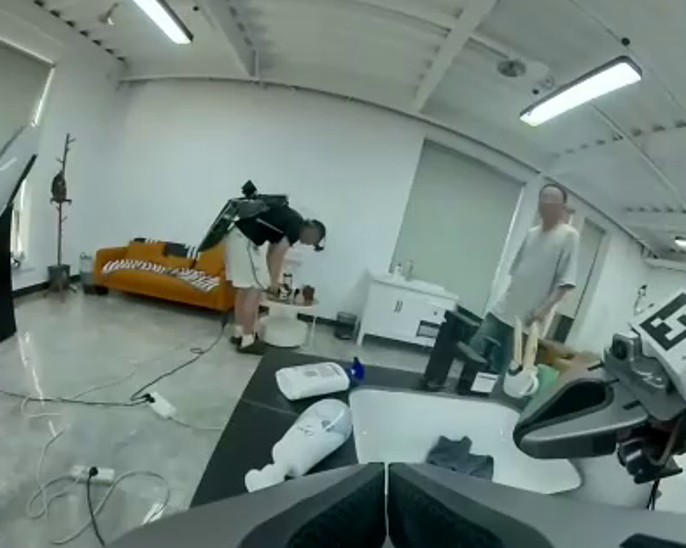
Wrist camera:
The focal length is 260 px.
what depth is the spot at 524,373 at
No need to be exact.
Answer: 2 feet
The spot at 258,137 is how far from the camera? No need to be exact.
Answer: 10 feet
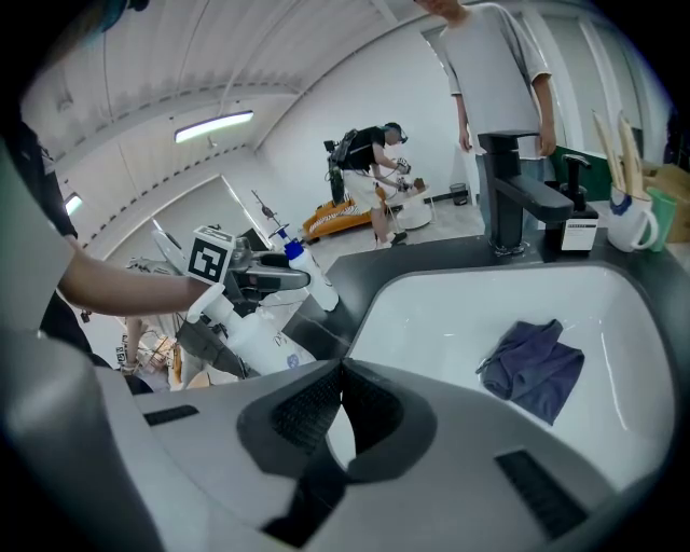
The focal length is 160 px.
what depth is the spot at 381,262 at
No need to be exact.
Answer: 1 foot
The spot at 319,291 is how far from the camera? No need to be exact.
Answer: 1 foot
